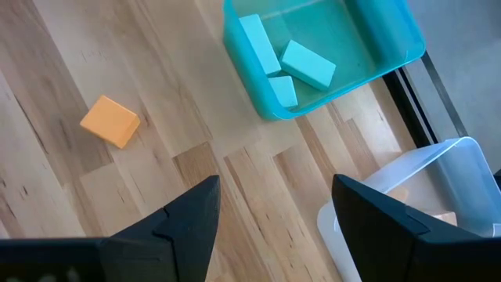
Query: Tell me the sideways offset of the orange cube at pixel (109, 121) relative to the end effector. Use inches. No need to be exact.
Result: Left: 5in.
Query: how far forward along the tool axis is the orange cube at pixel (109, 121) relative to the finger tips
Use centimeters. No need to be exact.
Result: Approximately 10cm.
